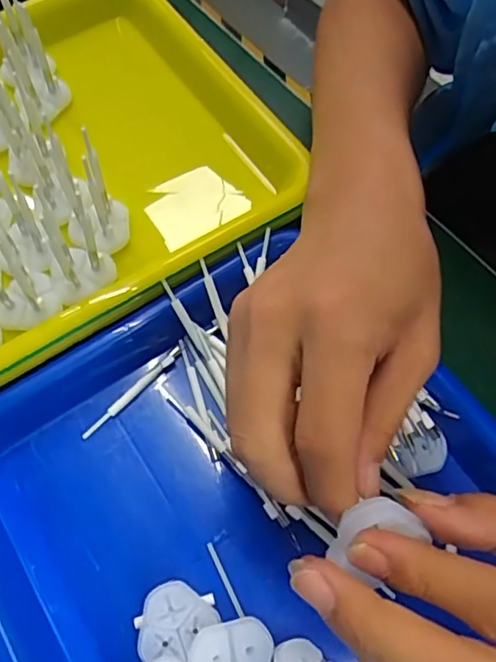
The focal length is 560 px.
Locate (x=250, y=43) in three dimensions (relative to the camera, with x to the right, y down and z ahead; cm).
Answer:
(0.6, -71.1, 136.9)

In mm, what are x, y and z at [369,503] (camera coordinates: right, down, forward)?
(40, 57, 194)

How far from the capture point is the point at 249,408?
191 millimetres

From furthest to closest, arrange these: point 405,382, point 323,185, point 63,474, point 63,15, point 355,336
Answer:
point 63,15
point 63,474
point 323,185
point 405,382
point 355,336

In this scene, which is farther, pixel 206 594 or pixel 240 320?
pixel 206 594

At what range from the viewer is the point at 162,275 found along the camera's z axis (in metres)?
0.304

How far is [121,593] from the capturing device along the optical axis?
276mm

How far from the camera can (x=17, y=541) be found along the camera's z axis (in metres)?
0.284

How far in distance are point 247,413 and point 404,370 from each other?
6.0 centimetres

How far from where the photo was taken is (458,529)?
0.648 feet

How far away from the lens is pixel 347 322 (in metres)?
0.178

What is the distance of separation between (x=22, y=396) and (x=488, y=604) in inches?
8.96

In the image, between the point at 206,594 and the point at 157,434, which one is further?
the point at 157,434

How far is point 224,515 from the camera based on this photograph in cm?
29.6

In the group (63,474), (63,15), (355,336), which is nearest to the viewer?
(355,336)

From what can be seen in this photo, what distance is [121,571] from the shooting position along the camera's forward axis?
0.919ft

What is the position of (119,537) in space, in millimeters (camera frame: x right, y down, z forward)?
(-65, 104, 288)

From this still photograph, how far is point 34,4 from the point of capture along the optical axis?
38.3cm

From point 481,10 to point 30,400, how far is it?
0.974 feet

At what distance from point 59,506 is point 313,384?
0.582 feet

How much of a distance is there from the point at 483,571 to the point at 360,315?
82 mm

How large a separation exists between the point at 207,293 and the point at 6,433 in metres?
0.131
